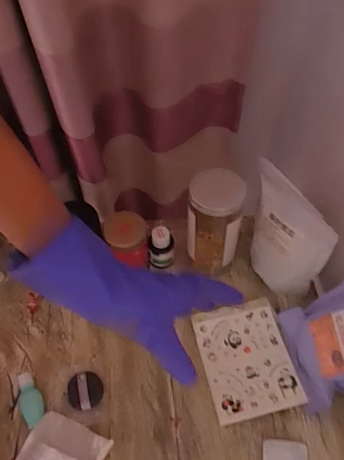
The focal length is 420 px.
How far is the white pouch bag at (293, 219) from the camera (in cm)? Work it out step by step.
Endpoints: (275, 166), (275, 292)
Real size ≈ 19.3 cm
Size in the image = 292 − 166 = 126 px
Distance = focal length × real size ÷ size in the image = 420 × 19.3 ÷ 126 = 64.3 cm
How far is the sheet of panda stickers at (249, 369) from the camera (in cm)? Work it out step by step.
Endpoints: (233, 306), (264, 415)
Real size ≈ 17.1 cm
Size in the image = √((264 − 233)² + (415 − 306)²) = 113 px
Distance = focal length × real size ÷ size in the image = 420 × 17.1 ÷ 113 = 63.6 cm
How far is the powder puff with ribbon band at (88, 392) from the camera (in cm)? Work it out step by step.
Endpoints: (85, 370), (85, 410)
Real size ≈ 5.8 cm
Size in the image = 410 − 370 = 40 px
Distance = focal length × real size ÷ size in the image = 420 × 5.8 ÷ 40 = 60.9 cm
